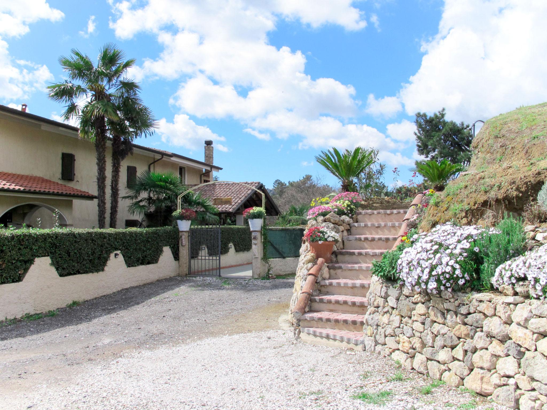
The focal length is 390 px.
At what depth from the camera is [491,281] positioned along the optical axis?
13.0 ft

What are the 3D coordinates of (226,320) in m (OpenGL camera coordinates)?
(-0.95, -2.35, -7.84)

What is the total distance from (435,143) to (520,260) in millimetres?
24933

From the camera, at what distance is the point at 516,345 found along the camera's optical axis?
355cm

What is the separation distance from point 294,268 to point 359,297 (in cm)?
866

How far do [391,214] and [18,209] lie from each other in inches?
569

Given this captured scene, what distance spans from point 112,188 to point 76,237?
6053 millimetres

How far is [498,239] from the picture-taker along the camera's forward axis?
4.12 meters

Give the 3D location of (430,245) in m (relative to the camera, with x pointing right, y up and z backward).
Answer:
(1.90, -0.50, -4.67)

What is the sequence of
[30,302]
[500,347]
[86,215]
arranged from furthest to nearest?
[86,215], [30,302], [500,347]

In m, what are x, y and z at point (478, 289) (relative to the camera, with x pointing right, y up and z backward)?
(2.20, -0.90, -4.13)

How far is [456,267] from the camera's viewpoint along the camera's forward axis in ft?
13.8

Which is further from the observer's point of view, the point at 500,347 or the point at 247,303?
the point at 247,303

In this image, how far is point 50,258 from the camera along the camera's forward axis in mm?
9086

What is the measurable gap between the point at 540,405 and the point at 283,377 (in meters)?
2.57

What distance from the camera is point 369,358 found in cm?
508

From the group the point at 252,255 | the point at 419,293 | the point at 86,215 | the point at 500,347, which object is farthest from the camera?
the point at 86,215

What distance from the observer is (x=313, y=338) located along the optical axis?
5.95m

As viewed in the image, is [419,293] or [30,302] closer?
[419,293]

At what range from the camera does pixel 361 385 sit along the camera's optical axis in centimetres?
429

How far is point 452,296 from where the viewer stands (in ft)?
13.9

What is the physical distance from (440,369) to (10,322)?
27.2 ft

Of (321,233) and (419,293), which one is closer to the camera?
(419,293)
